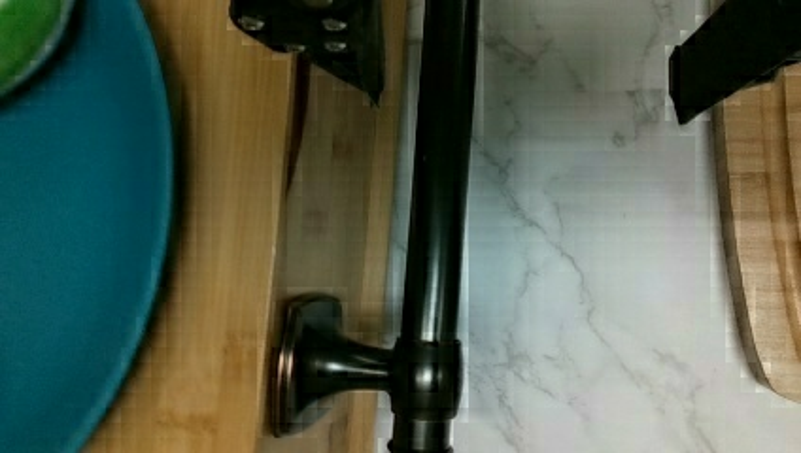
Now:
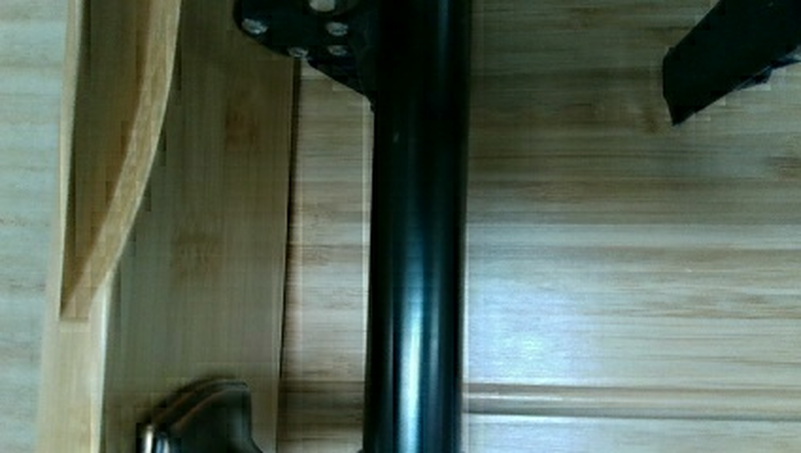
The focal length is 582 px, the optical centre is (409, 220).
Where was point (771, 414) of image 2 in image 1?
out of view
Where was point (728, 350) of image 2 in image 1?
out of view
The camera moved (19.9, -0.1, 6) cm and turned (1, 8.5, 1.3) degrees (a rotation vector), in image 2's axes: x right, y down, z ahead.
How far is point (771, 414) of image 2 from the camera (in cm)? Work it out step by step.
Same point in image 1: out of view, so can't triangulate
Estimated depth ≈ 18.5 cm
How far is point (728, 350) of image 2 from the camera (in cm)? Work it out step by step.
Same point in image 1: out of view, so can't triangulate
Estimated depth ≈ 18.7 cm
